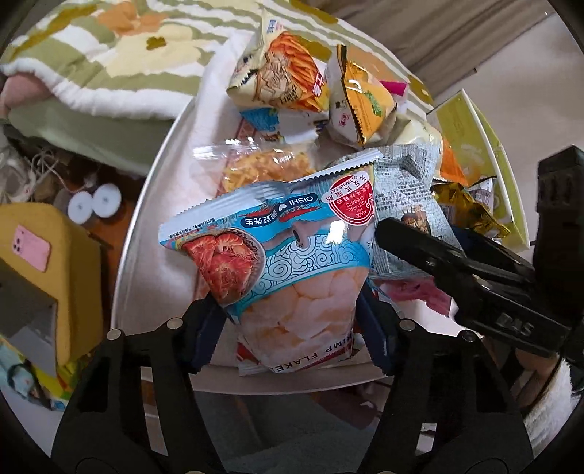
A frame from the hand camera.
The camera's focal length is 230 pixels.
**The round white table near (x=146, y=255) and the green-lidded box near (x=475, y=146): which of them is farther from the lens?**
green-lidded box

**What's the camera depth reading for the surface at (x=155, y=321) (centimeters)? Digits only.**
11.9

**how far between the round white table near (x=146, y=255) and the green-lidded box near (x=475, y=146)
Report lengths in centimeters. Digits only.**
47.5

